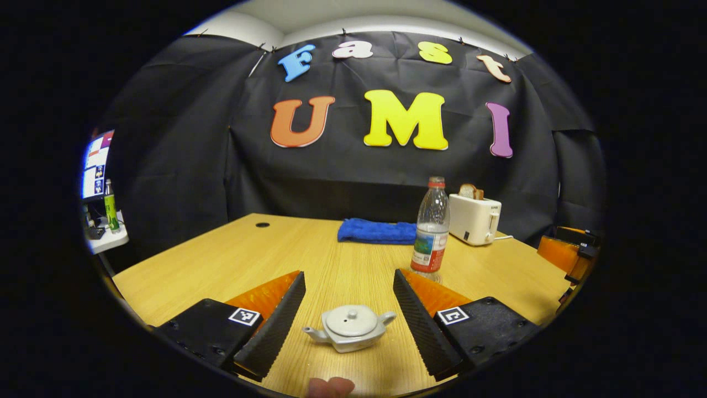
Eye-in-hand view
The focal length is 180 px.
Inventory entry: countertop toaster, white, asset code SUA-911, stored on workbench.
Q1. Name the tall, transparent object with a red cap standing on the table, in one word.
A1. Bottle

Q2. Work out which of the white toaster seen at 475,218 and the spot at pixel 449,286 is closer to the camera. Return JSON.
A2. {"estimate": "spot at pixel 449,286"}

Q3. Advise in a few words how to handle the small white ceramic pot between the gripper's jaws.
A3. Grip gently; it may break

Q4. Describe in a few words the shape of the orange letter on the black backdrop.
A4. U-shaped, open at the top

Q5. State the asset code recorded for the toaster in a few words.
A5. SUA-911

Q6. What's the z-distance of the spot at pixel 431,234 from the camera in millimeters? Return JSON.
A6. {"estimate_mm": 270}

